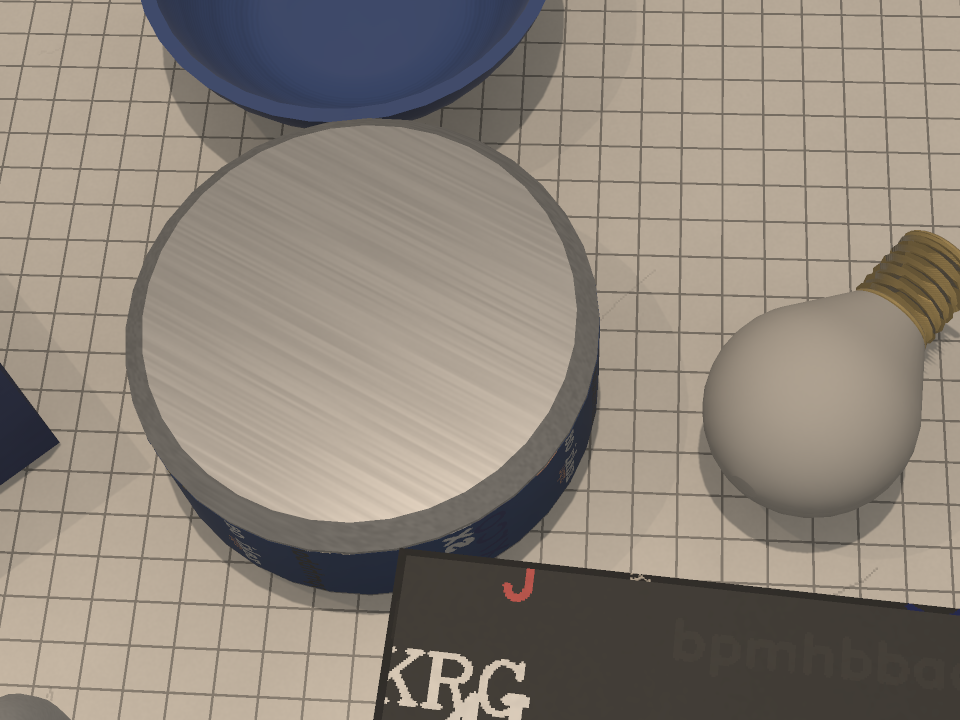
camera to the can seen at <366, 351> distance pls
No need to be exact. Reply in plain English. From the viewpoint of this photo, the can seen at <366, 351> is 29 centimeters away.
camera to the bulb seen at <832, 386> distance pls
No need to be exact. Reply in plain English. From the viewpoint of this photo, the bulb seen at <832, 386> is 28 centimeters away.
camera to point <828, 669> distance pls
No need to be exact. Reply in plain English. From the viewpoint of this photo, point <828, 669> is 13 centimeters away.
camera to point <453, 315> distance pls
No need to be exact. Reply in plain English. From the viewpoint of this photo, point <453, 315> is 29 centimeters away.
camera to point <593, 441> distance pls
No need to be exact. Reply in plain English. From the viewpoint of this photo, point <593, 441> is 32 centimeters away.
